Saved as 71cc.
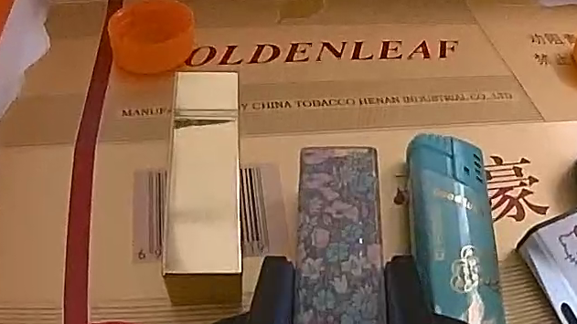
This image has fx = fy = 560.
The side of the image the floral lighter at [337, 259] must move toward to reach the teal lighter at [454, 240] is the right.
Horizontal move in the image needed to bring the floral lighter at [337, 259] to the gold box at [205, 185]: left.
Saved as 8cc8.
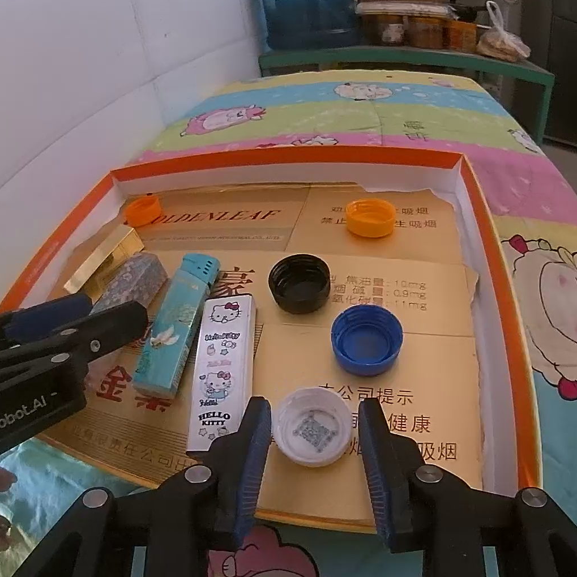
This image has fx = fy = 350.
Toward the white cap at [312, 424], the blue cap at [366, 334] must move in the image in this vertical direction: down.
